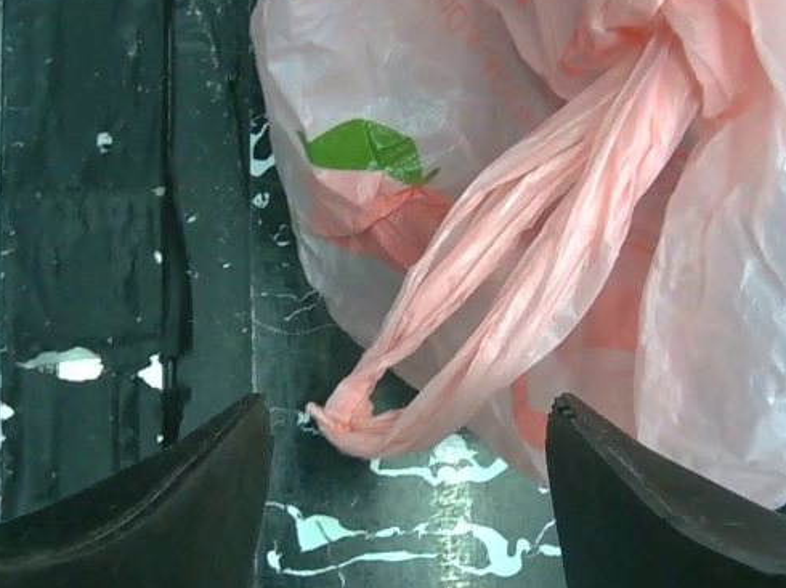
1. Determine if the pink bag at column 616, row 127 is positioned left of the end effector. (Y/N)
N
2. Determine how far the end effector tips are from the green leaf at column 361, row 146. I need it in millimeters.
about 82 millimeters
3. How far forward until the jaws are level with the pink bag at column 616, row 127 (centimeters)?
about 4.1 centimeters
